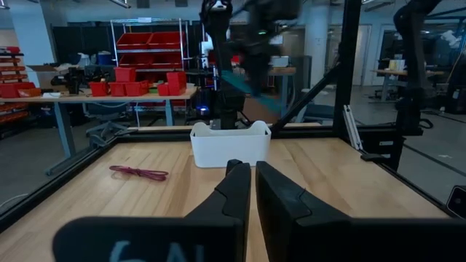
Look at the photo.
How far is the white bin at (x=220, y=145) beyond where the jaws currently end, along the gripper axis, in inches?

about 16.1 in

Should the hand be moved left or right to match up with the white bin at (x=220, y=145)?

left

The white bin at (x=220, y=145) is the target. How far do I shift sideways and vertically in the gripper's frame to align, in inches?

left by 1.7 in, down by 6.3 in

